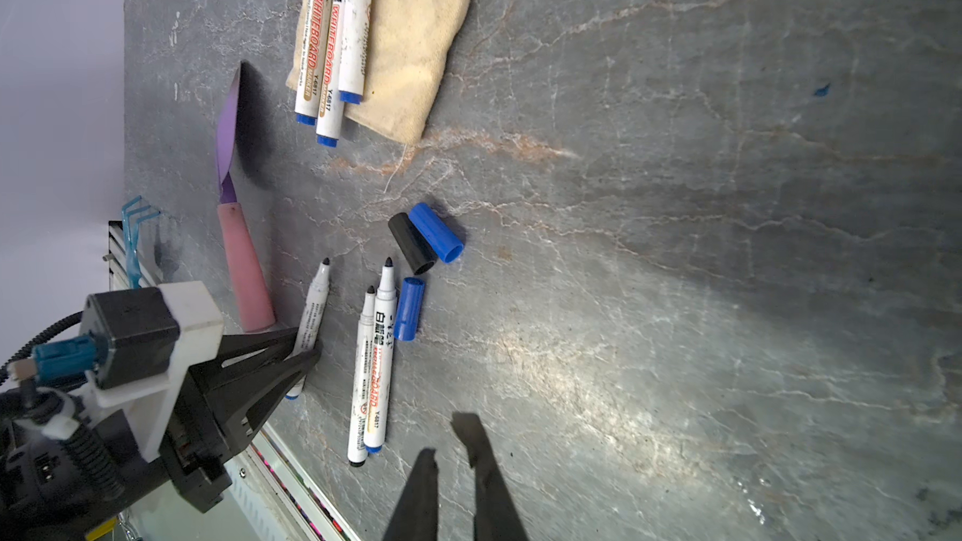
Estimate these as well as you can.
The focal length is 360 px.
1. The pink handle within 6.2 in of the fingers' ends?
no
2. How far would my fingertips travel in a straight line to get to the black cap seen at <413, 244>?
5.0 in
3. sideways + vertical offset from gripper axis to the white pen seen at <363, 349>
2.2 in left and 2.6 in down
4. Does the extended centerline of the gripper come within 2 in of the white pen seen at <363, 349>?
no
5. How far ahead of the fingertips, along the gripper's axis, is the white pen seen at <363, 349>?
4.9 in
